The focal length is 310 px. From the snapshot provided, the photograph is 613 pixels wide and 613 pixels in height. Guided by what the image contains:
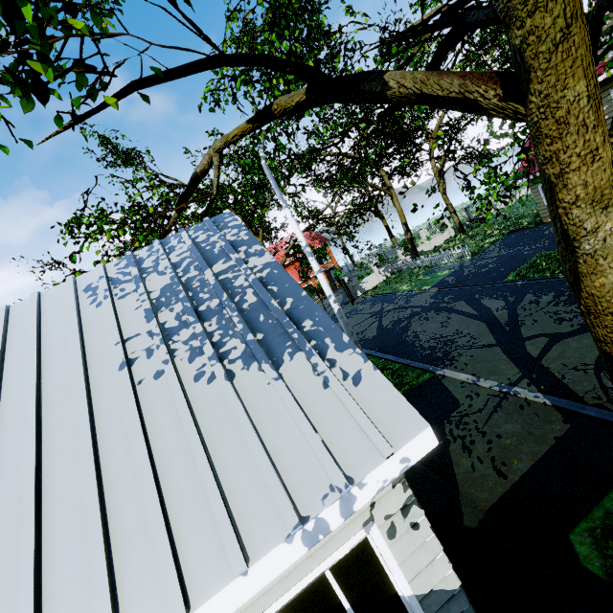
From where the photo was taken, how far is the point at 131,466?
2.88 metres

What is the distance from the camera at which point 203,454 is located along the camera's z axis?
111 inches

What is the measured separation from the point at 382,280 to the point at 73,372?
2849 cm

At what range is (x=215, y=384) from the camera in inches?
131

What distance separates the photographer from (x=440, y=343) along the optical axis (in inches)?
474

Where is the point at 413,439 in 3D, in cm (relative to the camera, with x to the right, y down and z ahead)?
(94, 117, 271)

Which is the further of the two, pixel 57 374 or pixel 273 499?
pixel 57 374

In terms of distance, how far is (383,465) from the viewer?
8.59ft

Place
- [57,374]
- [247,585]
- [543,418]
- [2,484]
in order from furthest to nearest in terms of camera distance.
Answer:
[543,418]
[57,374]
[2,484]
[247,585]

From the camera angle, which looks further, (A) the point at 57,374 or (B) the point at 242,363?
(A) the point at 57,374

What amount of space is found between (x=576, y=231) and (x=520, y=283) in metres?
13.1

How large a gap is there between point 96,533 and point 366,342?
14625mm

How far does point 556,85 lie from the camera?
2.41m

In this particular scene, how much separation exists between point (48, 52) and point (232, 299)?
2.82 m

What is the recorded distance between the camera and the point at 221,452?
2.86 metres

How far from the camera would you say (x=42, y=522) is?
2.67m

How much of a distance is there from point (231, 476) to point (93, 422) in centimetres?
169

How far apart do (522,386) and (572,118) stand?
23.4ft

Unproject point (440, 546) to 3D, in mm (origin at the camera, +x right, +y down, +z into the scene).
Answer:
(1463, 2627, 3355)

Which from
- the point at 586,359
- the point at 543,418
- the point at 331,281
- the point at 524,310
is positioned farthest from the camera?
the point at 331,281

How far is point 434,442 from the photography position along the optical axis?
2.77 meters

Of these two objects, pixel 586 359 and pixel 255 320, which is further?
pixel 586 359

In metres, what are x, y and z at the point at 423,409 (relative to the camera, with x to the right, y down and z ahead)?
(3.28, 2.88, 8.57)
